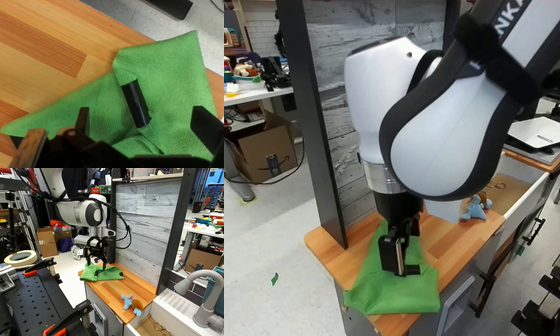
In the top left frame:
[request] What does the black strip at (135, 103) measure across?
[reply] 0.8 inches.
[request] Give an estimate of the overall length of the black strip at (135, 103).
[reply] 2.0 inches.
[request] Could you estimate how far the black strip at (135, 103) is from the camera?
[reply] 8.0 inches.
